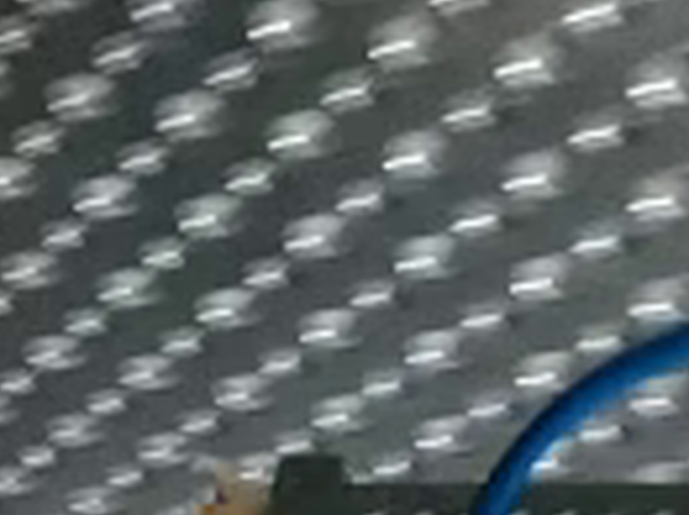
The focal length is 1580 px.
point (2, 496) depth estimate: 34.7 centimetres
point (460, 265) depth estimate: 26.1 centimetres
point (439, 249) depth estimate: 26.0 centimetres
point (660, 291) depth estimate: 24.7 centimetres
